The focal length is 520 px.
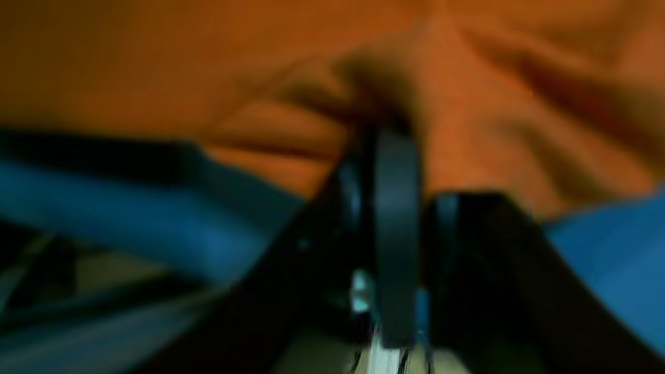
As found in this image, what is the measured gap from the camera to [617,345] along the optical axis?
0.057m

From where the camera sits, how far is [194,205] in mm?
226

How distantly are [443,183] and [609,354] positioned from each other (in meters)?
0.046

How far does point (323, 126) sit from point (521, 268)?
2.84 inches

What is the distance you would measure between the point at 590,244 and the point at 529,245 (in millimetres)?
86

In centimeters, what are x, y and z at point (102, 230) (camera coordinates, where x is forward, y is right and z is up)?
(25.4, -10.2, -2.0)

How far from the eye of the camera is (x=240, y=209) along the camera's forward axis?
0.214m

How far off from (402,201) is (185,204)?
15.3 centimetres

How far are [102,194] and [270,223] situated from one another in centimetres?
8.8

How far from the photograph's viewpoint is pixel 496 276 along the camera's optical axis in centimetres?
7.5

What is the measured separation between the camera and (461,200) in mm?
94

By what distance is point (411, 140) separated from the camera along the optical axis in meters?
0.103

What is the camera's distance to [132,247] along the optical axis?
25.0 centimetres

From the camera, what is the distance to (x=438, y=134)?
0.099 meters

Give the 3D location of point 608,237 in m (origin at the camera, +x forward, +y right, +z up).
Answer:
(0.145, 0.083, -0.015)

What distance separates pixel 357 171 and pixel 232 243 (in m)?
0.128

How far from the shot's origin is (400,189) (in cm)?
9.3

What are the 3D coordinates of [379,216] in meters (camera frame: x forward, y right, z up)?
(0.093, 0.009, -0.005)
